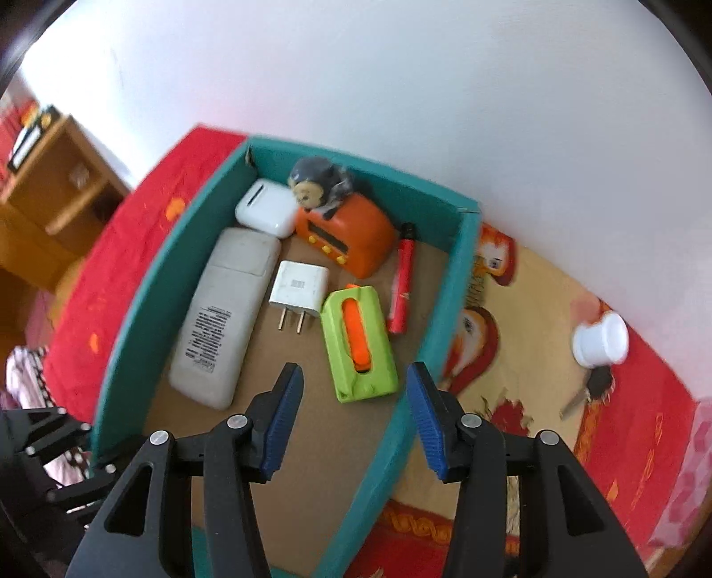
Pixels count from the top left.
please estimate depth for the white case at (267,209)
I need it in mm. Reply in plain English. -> Along the camera's viewing axis, the white case at (267,209) is 195 mm out.
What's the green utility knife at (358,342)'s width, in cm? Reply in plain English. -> The physical width of the green utility knife at (358,342) comes out to 3.9 cm.
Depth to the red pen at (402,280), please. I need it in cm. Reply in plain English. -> The red pen at (402,280) lies at roughly 18.1 cm from the camera.
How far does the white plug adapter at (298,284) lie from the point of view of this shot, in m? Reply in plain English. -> The distance from the camera to the white plug adapter at (298,284) is 0.177 m.
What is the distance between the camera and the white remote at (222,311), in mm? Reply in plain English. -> The camera is separated from the white remote at (222,311) by 173 mm.
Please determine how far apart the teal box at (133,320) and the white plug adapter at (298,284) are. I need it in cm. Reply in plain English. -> The vector from the teal box at (133,320) to the white plug adapter at (298,284) has a length of 11.7 cm.
